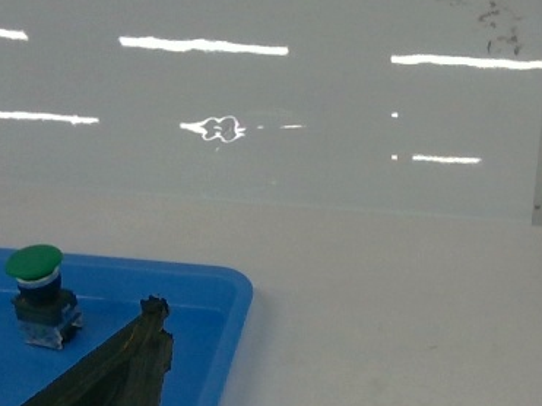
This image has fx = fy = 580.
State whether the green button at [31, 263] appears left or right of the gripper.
left
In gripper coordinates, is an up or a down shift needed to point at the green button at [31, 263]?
down
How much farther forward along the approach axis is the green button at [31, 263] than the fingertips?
25.4 centimeters
